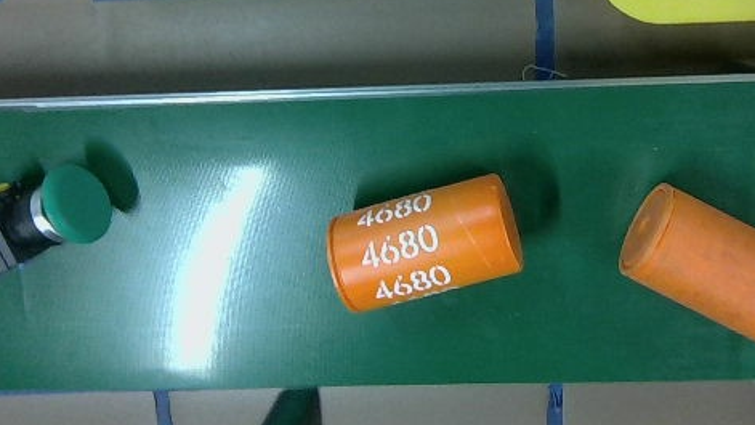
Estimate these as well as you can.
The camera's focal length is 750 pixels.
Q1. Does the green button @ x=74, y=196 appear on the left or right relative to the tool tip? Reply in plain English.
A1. In this image, the green button @ x=74, y=196 sits on the gripper's left.

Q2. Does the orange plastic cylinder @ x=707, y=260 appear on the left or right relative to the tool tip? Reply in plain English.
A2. In this image, the orange plastic cylinder @ x=707, y=260 sits on the gripper's right.

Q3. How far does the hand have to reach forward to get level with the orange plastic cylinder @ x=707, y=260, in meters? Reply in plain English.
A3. Along where the gripper points, the separation between its tips and the orange plastic cylinder @ x=707, y=260 is 0.160 meters.

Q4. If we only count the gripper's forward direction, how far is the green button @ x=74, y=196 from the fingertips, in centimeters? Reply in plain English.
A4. Counting only the direction the gripper points, the green button @ x=74, y=196 is ahead of the jaw tips by 19.1 centimeters.

